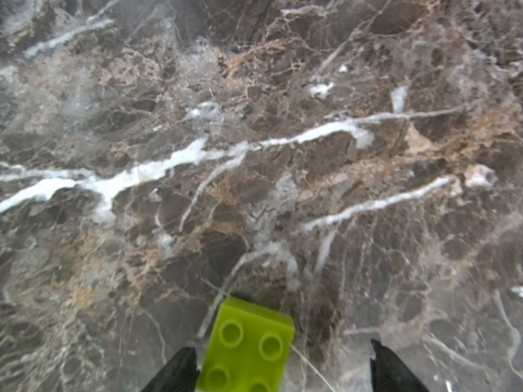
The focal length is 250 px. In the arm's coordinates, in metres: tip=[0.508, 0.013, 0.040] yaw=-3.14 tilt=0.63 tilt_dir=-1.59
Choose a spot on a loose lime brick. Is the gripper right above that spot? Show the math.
Loose lime brick: pixel (247, 365)
Where the gripper would land: (283, 354)
Error right in the picture: about -0.014 m
Error up in the picture: about -0.004 m
Picture right, in the arm's axes = (cos(yaw), sin(yaw)) = (cos(-3.14), sin(-3.14)) = (-1.000, -0.002)
Picture up, in the arm's axes = (-sin(yaw), cos(yaw)) = (0.002, -1.000)
Move = error right * picture right + error up * picture up = -0.014 * (-1.000, -0.002) + (-0.004) * (0.002, -1.000) = (0.014, 0.004) m
New position = tip + move = (0.508, 0.013) + (0.014, 0.004) = (0.522, 0.017) m
Length of the move = sqrt(0.014^2 + 0.004^2) = 0.015 m
Lined up (within 0.02 m)? 0.015 < 0.02, so yes
